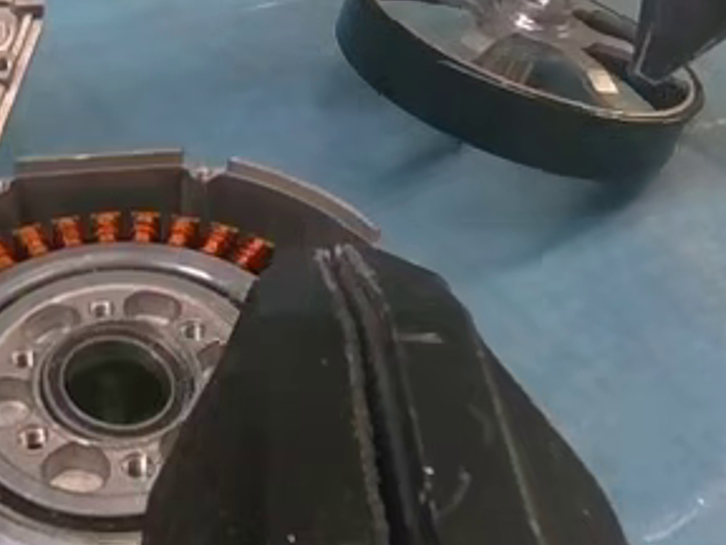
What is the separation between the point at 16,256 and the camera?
0.510 feet

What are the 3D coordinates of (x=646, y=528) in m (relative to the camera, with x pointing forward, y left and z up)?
(0.165, -0.043, -0.039)

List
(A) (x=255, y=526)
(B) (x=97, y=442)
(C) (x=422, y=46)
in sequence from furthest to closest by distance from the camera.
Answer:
(C) (x=422, y=46), (B) (x=97, y=442), (A) (x=255, y=526)

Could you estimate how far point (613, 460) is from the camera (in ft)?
0.57

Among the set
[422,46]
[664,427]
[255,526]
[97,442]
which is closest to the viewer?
[255,526]

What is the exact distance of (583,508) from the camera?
0.07 meters

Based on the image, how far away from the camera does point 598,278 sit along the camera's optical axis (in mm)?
207

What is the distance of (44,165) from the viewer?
16.0cm

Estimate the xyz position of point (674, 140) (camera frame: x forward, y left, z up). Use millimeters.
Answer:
(224, -66, 29)

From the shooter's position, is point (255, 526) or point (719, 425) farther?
point (719, 425)

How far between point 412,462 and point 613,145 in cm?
15.9

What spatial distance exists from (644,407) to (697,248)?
1.94 inches

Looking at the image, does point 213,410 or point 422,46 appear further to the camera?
point 422,46

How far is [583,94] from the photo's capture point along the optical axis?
22.0 centimetres

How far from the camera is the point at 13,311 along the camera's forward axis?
14.2 centimetres

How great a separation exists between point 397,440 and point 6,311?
0.297 feet

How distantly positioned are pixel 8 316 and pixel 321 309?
0.247ft

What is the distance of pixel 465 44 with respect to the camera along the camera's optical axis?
0.23 metres

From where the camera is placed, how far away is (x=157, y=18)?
263 millimetres

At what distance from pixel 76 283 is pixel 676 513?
0.10 m

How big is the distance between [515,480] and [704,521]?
0.364 feet

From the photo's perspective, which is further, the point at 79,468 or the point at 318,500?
the point at 79,468

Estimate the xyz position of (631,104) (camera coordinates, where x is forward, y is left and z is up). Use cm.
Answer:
(22.3, -5.7, 3.7)
